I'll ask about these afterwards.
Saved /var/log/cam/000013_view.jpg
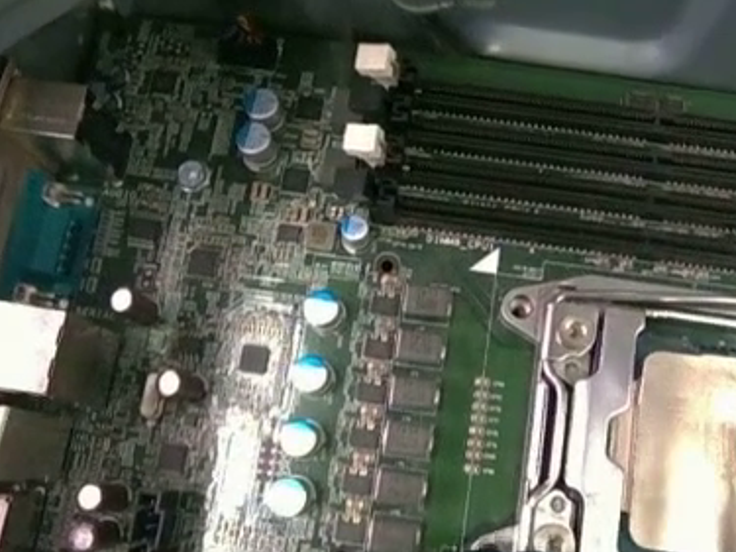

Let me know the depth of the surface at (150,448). Roughly 17.9 cm.
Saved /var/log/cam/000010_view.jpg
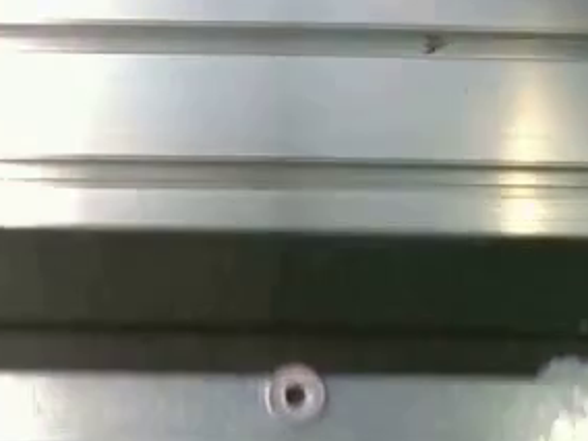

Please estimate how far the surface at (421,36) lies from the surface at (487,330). Roughly 19.6 cm.
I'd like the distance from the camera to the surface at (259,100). Roughly 24.7 cm.
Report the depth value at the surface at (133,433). Roughly 6.6 cm.
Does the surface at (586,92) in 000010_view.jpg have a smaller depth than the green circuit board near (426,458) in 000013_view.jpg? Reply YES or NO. NO.
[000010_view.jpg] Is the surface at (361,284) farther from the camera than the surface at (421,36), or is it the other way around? The surface at (421,36).
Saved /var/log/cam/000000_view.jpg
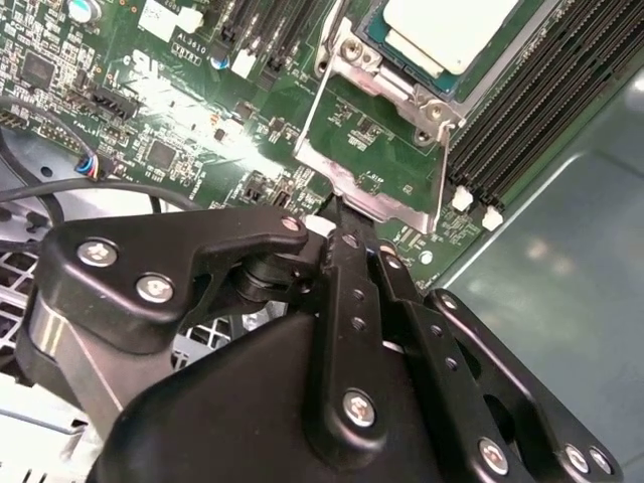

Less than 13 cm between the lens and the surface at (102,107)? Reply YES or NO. NO.
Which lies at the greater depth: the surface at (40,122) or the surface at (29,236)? The surface at (29,236).
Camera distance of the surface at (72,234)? Roughly 7.0 cm.
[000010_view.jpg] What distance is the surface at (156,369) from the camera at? Roughly 6.6 cm.
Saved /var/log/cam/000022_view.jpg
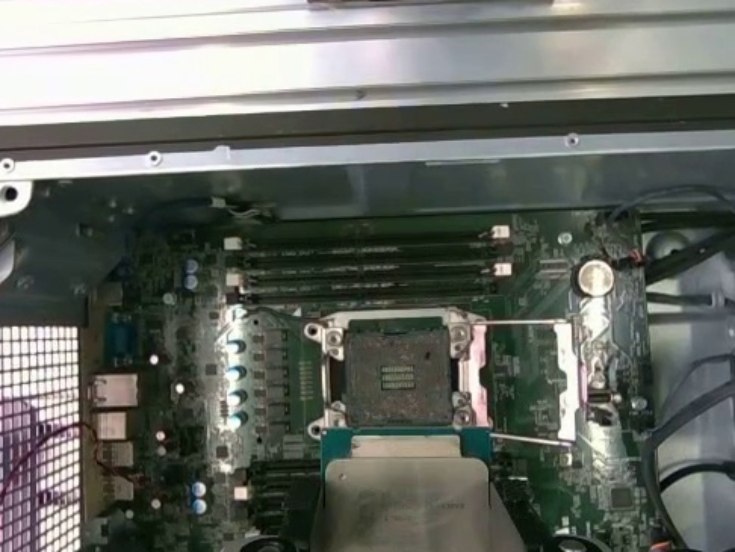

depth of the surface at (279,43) Roughly 37.8 cm.
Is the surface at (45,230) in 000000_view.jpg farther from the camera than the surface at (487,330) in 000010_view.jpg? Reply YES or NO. YES.
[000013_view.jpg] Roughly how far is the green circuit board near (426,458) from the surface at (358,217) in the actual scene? Roughly 5.6 cm.
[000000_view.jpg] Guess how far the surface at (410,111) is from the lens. Roughly 17.7 cm.
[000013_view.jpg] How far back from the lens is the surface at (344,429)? Roughly 17.5 cm.
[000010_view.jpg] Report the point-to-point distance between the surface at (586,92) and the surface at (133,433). Roughly 22.4 cm.
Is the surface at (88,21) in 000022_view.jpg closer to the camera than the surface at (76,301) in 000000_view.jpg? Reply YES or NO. NO.
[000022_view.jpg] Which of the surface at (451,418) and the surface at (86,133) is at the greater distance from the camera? The surface at (451,418).
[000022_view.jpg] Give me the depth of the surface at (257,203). Roughly 32.3 cm.
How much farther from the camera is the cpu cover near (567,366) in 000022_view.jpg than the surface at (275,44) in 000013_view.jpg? 10.9 cm.
